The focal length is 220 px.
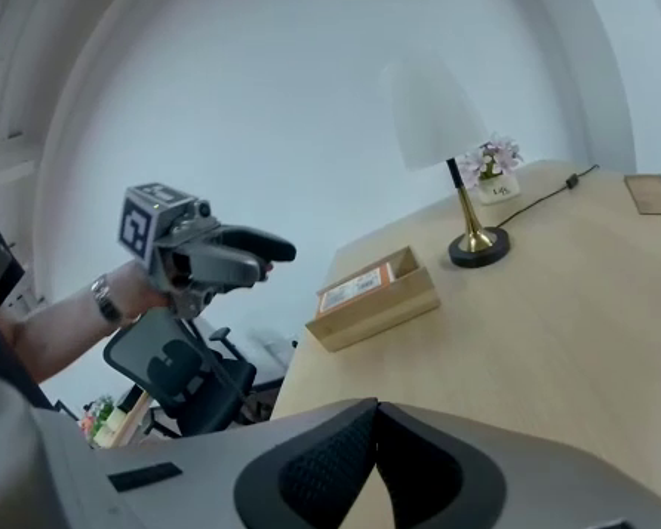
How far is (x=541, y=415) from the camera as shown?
124 mm

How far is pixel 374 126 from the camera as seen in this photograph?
2.767 feet

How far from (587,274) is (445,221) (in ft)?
1.580

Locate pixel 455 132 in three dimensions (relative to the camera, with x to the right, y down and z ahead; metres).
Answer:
(0.178, -0.209, 0.285)

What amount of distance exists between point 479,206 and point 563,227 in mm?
322

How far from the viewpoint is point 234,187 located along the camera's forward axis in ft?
3.500

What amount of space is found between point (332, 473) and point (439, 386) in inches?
8.90

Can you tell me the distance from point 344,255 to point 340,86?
0.697 meters

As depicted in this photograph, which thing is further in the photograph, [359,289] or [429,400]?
[359,289]

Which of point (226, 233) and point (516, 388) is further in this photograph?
point (226, 233)

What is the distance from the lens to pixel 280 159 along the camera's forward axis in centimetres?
97.7

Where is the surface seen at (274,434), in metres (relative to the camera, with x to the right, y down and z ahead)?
(-0.024, 0.061, 0.070)

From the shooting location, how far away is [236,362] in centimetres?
120.8

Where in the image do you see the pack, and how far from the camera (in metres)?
[359, 283], 0.410 metres

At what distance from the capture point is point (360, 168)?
36.20 inches

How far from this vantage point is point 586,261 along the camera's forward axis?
0.710 feet

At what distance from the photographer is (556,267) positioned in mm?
251

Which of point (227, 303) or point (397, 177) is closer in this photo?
point (397, 177)
